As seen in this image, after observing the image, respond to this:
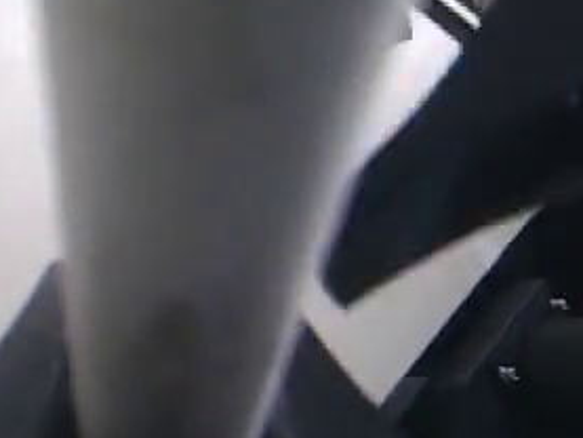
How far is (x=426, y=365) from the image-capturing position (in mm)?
553

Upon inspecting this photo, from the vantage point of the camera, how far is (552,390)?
1.789 ft

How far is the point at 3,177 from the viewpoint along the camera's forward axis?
380mm

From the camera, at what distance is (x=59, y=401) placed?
8.6cm

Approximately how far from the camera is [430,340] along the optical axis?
1.834 feet

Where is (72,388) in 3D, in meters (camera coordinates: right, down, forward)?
(-0.018, 0.014, 0.088)

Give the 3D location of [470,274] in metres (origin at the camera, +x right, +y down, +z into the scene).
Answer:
(0.096, 0.029, 0.596)

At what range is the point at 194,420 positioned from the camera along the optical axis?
0.081 m

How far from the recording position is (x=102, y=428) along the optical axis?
3.33 inches

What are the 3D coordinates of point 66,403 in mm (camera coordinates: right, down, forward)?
(-18, 15, 87)

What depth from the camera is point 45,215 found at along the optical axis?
391 millimetres

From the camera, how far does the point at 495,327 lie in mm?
566
